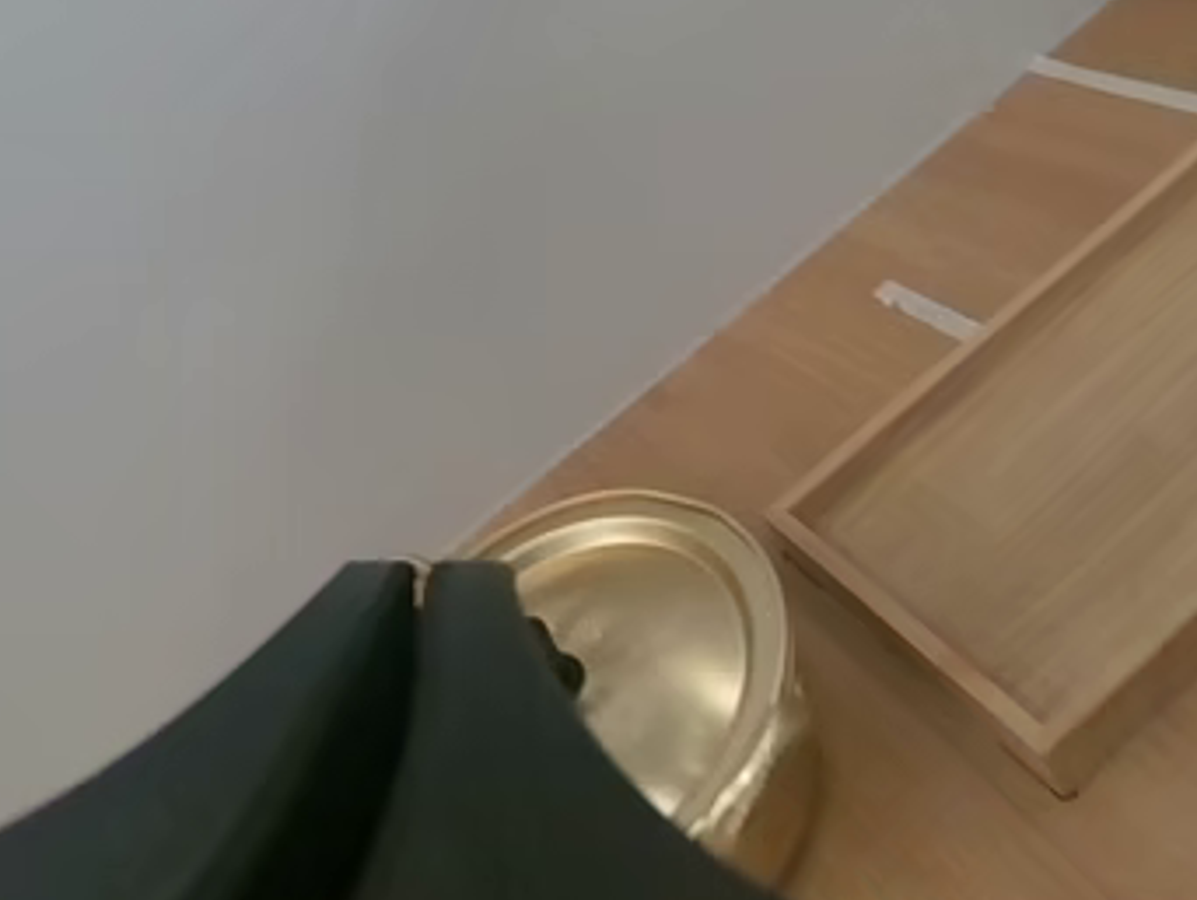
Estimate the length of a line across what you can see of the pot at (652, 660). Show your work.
True span ≈ 14.4 cm
Edges: (582, 494), (807, 836)
Span in the image = √((807 − 582)² + (836 − 494)²) = 409 px
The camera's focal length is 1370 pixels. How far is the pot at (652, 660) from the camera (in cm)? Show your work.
Depth = focal length × true span / span in the image = 1370 × 14.4 / 409 = 48.2 cm
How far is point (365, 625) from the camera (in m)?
0.103
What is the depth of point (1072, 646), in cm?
44.8
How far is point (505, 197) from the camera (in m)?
0.615
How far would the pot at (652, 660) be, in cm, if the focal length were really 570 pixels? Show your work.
Depth = focal length × true span / span in the image = 570 × 14.4 / 409 = 20.1 cm
